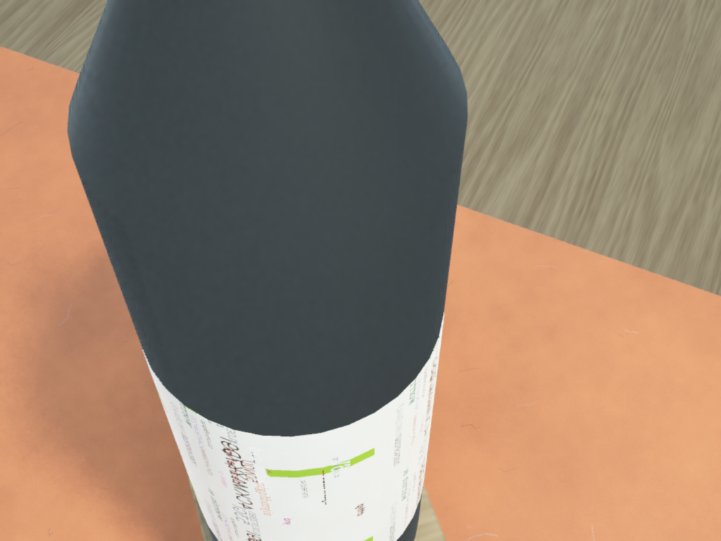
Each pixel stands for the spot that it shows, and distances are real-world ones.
The distance of pixel [17, 32] from pixel [383, 516] is about 201.0 centimetres.
Of the two, pixel [70, 162] and pixel [277, 337], the farther is pixel [70, 162].
The camera sees pixel [17, 32] at a depth of 207.2 centimetres.
Measured point to point, pixel [72, 363] and pixel [277, 337] are 33.8 centimetres apart.
The distance from pixel [62, 133] to pixel [70, 162] is 2.7 centimetres.
